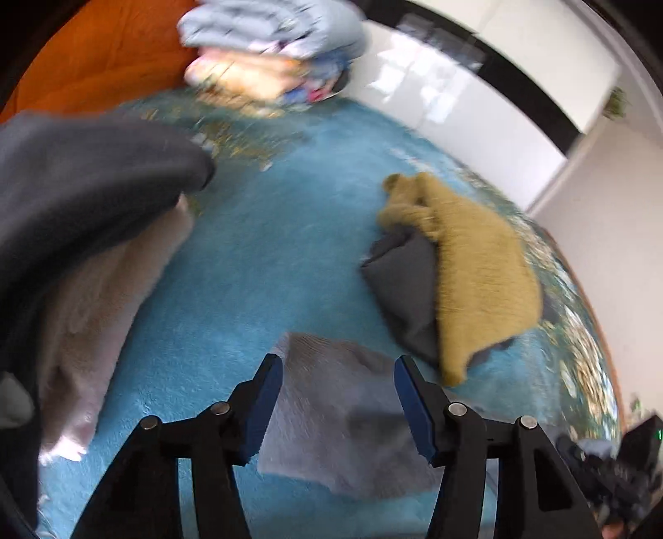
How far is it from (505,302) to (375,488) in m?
0.233

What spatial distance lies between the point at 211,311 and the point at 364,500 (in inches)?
7.37

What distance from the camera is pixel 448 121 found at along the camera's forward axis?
120.1 cm

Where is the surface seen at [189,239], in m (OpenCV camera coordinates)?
(-0.145, -0.051, 0.222)

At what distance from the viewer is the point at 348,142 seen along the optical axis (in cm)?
56.0

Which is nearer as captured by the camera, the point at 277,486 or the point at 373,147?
the point at 277,486

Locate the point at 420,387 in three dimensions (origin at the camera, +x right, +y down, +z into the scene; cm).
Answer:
(3.2, 3.6, 8.7)

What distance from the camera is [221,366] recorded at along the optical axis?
0.546ft

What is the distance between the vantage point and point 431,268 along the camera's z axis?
0.226m

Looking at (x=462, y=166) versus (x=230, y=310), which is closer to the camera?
(x=230, y=310)

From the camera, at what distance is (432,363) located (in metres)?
0.234

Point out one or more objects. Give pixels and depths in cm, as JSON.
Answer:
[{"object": "mustard knit", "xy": [480, 269], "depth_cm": 23.4}, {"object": "blue bed", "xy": [257, 258], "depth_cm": 24.0}]

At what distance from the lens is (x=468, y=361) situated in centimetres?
24.4

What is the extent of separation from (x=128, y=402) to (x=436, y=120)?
1.741 metres

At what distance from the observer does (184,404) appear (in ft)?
0.457

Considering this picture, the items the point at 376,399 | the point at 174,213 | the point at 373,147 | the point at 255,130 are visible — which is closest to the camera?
the point at 174,213

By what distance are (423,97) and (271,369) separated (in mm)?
1662

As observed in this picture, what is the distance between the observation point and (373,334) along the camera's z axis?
0.234 metres
